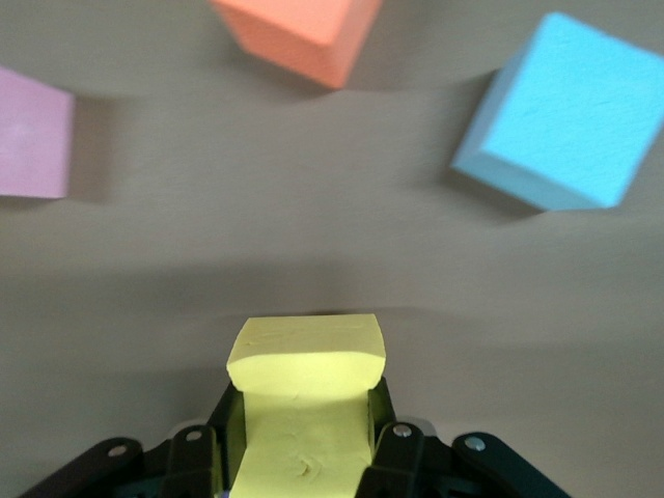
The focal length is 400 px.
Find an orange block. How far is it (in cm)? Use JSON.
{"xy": [309, 36], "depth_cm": 17.0}
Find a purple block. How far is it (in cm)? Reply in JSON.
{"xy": [35, 109], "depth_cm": 22.1}
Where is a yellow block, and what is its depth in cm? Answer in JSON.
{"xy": [305, 370], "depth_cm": 13.9}
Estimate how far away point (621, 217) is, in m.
0.219
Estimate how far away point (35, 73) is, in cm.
24.2
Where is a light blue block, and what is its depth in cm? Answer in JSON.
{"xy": [563, 130], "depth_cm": 15.9}
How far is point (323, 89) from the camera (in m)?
0.227
